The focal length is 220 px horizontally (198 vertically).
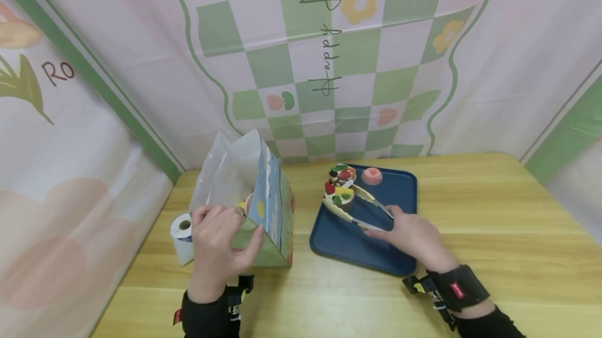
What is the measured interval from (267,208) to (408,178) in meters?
0.430

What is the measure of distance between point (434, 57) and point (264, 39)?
33.1cm

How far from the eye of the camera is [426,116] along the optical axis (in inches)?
22.02

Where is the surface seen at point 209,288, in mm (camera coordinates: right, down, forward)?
(-103, 171, 287)

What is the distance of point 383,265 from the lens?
463mm

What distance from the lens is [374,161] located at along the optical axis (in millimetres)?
678

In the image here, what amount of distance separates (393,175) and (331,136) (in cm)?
21.3

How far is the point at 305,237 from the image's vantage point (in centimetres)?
52.4

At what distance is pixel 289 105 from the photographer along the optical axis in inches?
20.92

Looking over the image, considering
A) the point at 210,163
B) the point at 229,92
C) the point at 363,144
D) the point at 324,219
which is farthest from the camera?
the point at 363,144

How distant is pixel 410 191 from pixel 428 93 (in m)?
0.262

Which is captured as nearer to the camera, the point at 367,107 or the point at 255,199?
the point at 255,199

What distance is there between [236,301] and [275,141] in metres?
0.438

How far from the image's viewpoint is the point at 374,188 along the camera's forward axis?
618mm

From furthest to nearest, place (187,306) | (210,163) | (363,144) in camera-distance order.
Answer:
(363,144) → (210,163) → (187,306)

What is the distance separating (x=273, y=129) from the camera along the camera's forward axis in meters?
0.599

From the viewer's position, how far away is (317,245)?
0.515 metres

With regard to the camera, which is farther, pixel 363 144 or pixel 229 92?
pixel 363 144

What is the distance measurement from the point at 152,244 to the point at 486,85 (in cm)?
89.2

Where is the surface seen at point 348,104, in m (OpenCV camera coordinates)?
(0.138, -0.168, 0.525)

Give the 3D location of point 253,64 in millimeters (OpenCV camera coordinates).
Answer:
(-74, -237, 457)

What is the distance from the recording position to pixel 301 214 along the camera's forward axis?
0.574 metres

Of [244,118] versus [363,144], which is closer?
[244,118]
